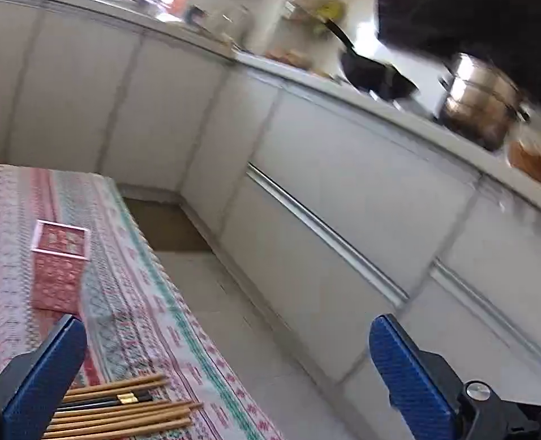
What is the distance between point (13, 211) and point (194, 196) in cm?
99.7

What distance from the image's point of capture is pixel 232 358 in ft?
2.99

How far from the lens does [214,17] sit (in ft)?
5.37

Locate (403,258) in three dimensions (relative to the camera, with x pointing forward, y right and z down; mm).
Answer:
(784, 318, 90)

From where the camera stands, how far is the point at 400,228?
80.1cm

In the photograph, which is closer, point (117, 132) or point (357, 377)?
point (357, 377)

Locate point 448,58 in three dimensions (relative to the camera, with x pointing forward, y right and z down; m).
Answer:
(1.182, 0.745, -0.650)

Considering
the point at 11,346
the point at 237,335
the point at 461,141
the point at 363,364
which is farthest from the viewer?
the point at 237,335

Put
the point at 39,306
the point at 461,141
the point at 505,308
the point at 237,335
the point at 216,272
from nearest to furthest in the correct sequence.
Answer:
the point at 39,306 < the point at 505,308 < the point at 461,141 < the point at 237,335 < the point at 216,272

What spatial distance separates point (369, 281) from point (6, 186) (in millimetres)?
855

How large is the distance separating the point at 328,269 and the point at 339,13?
1.43 metres

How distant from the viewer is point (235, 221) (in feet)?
4.13

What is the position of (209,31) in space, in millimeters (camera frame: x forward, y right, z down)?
(1404, -255, -857)

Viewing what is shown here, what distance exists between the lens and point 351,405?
0.83 meters

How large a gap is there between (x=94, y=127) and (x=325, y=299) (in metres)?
1.03

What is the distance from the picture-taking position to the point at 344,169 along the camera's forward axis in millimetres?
940

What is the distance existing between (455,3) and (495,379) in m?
1.26

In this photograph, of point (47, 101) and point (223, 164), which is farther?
point (223, 164)

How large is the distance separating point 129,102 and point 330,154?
79.4cm

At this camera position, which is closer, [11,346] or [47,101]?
[11,346]

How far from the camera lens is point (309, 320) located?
38.26 inches

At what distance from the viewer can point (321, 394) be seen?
0.93 metres

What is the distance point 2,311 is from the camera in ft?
1.08
